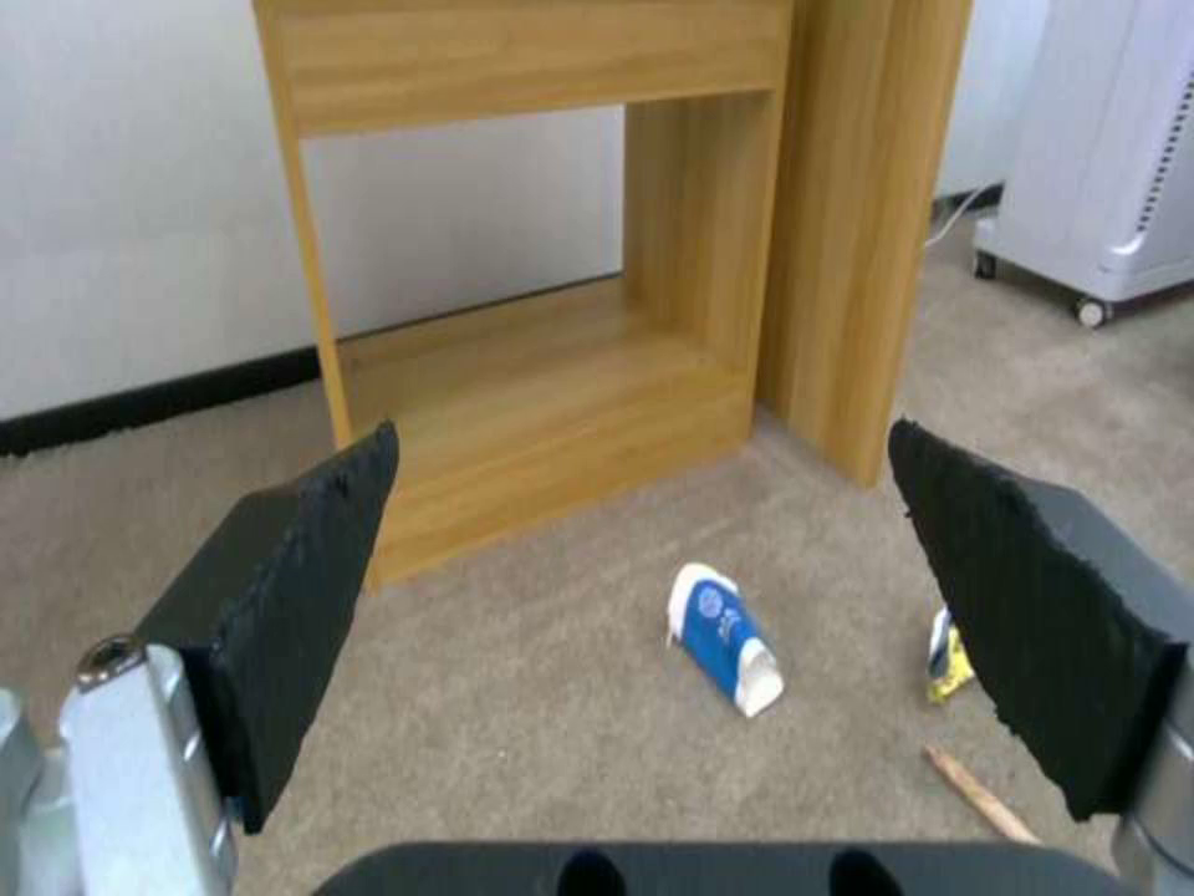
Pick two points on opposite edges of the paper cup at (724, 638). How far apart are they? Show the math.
Actual size ≈ 7.1 cm
Edges: (697, 666), (749, 613)
Size in pixels = √((749 − 697)² + (666 − 613)²) = 74 px
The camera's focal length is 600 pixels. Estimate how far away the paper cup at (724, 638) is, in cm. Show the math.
Distance from the camera = focal length × actual size ÷ size in pixels = 600 × 7.1 ÷ 74 = 57.6 cm
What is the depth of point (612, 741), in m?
0.569
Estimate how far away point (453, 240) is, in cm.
109.8
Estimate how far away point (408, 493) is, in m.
0.695
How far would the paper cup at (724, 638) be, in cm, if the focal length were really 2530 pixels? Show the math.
Distance from the camera = focal length × actual size ÷ size in pixels = 2530 × 7.1 ÷ 74 = 242.7 cm
